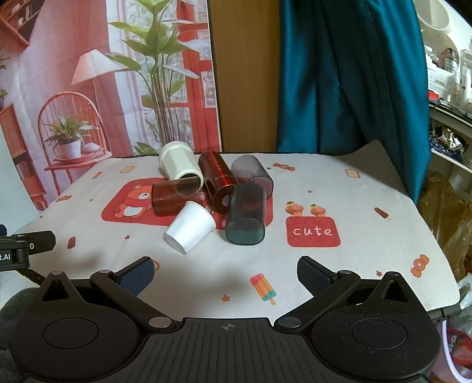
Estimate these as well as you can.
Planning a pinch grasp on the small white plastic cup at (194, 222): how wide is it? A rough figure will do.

Close to 2 inches.

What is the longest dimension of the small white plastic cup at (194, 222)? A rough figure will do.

Roughly 3 inches.

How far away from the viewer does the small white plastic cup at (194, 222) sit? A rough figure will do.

Around 13 inches.

